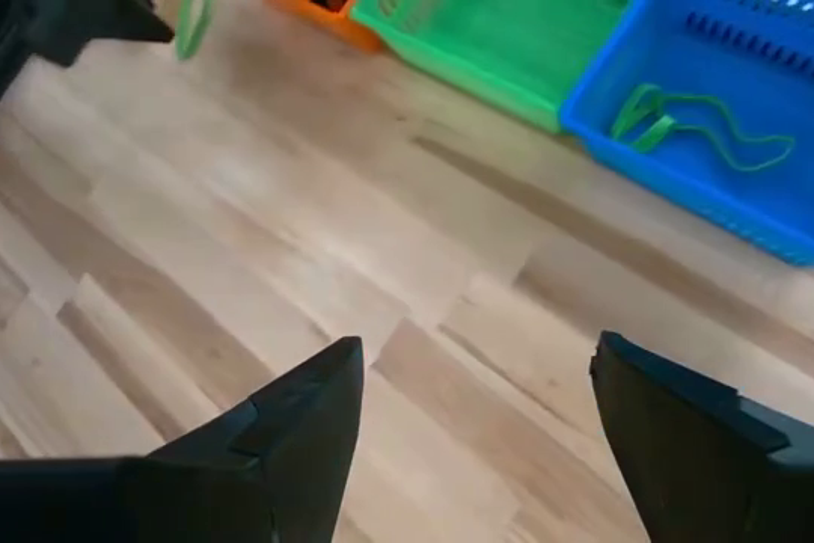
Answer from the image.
| the blue basket at 801,61 depth (from camera) | 254 millimeters. |
| gripper move toward the orange basket at 342,27 | Left 72 millimeters / up 93 millimeters / forward 253 millimeters. |
| gripper tip distance to the green basket at 510,47 | 270 millimeters. |
| gripper aim correction toward the blue basket at 801,61 | Right 179 millimeters / up 70 millimeters. |
